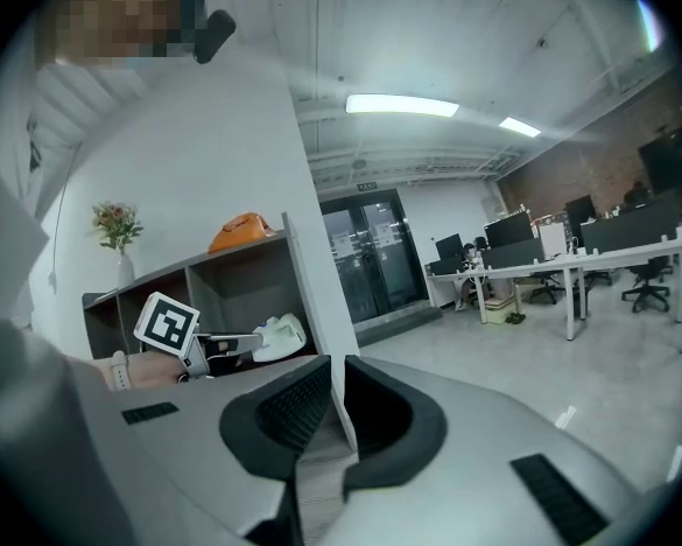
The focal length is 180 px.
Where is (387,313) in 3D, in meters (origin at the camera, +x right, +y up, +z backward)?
(0.892, -0.773, -3.280)

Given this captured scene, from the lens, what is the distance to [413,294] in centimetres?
340.0

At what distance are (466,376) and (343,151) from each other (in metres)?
2.967

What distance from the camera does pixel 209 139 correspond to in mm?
489

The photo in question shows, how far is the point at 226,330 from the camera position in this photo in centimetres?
43.0

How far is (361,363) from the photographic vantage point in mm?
94

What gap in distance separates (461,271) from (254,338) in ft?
9.742

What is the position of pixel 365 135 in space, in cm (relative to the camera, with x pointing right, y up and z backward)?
(32.2, 178.2, -193.6)

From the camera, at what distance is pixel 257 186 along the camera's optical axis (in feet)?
1.625

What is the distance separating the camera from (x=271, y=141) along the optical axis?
51.2cm

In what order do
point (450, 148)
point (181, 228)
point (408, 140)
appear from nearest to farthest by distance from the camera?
point (181, 228), point (408, 140), point (450, 148)

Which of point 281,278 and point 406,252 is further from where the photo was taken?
point 406,252

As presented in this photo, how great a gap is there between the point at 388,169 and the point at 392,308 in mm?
2634

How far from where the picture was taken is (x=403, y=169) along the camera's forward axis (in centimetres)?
304.4

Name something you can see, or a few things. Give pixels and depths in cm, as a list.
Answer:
- pack (278, 337): 30.1 cm

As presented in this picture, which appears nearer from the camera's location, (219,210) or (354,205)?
(219,210)

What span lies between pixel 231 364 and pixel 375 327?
9.894 feet

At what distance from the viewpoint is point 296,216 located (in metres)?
0.500
